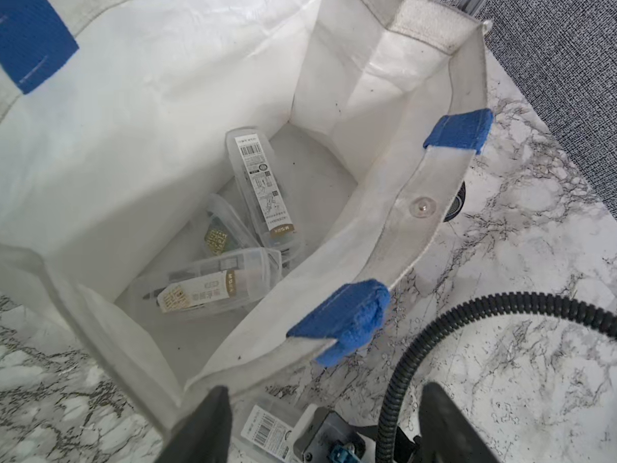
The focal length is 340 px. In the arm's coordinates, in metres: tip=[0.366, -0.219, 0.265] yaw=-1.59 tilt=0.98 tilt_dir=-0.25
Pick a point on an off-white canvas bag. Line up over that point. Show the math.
Off-white canvas bag: at (137, 106)
Spot straight below the gripper: (231, 397)
Gap right in the image ≈ -0.100 m
Gap up in the image ≈ 0.177 m
Image right, in the arm's axes = (cos(yaw), sin(yaw)) = (cos(-1.59), sin(-1.59)) = (-0.019, -1.000)
Image up, in the arm's axes = (-sin(yaw), cos(yaw)) = (1.000, -0.019)
Move = gap right × image right + gap up × image up = -0.100 × (-0.019, -1.000) + 0.177 × (1.000, -0.019) = (0.179, 0.097) m
New position = tip + move = (0.366, -0.219) + (0.179, 0.097) = (0.545, -0.122) m
Distance to move = √(0.179² + 0.097²) = 0.204 m
Already lined up (within 0.02 m)? 0.204 ≥ 0.02, so no
